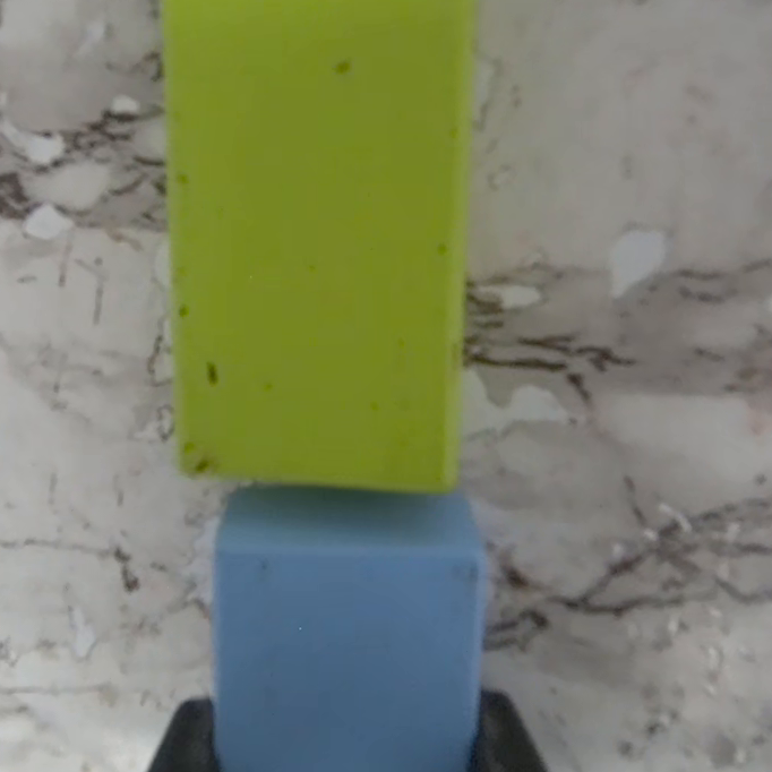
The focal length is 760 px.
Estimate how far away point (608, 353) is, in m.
0.087
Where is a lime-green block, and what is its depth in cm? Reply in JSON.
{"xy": [314, 311], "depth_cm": 7.6}
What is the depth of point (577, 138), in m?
0.084
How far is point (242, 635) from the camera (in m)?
0.078
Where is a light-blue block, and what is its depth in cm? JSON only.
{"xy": [344, 571], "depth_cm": 7.6}
